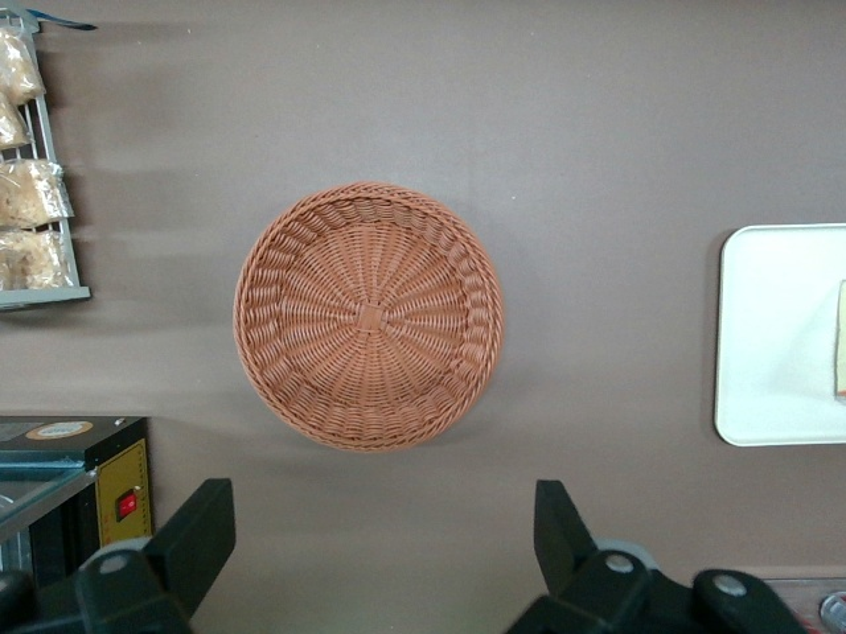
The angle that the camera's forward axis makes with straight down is 6 degrees.
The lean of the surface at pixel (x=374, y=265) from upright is 89 degrees.
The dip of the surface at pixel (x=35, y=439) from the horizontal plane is 89 degrees.
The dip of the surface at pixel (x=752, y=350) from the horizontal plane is 0 degrees.
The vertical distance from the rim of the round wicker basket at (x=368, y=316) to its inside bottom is 45 mm.
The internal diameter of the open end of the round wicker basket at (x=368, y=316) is 273 mm.
